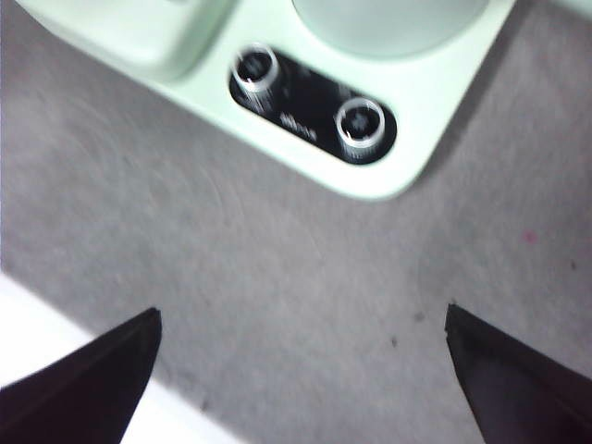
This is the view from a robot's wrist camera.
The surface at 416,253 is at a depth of 336 mm.
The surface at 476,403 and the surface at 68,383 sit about 93 mm from each other.
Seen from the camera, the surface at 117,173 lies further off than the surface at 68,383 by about 298 mm.
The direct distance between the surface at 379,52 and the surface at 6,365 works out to 402 mm.
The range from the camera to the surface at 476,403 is 105 mm.
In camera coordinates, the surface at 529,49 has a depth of 350 mm.
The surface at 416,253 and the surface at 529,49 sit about 197 mm from each other.
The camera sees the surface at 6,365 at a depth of 362 mm.
